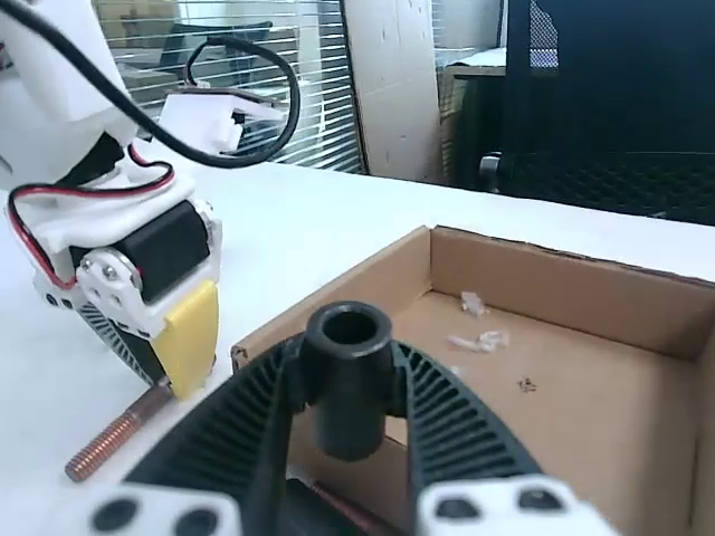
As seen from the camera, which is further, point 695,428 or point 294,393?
point 695,428

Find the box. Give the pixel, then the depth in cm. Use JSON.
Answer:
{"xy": [559, 295], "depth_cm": 30.2}

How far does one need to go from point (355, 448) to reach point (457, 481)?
0.05m

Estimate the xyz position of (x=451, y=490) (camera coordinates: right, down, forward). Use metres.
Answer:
(0.014, 0.034, 0.077)

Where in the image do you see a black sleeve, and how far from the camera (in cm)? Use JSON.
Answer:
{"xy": [349, 379], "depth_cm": 11.4}

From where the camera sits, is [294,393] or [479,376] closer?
[294,393]

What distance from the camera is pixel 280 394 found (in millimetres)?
110

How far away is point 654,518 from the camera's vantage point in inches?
7.80

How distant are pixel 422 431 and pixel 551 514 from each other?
2.7 centimetres

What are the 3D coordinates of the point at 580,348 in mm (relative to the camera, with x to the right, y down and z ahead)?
(124, 46, 290)

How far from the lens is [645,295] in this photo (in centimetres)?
27.7

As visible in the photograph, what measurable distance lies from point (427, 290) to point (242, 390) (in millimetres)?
256

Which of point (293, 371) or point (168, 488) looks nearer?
point (168, 488)

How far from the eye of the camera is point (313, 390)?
12.1 cm

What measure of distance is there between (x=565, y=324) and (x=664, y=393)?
64 millimetres

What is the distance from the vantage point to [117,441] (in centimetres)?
24.0

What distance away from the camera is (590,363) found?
10.99 inches

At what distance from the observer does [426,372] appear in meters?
0.12

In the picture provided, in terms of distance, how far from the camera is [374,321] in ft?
0.40
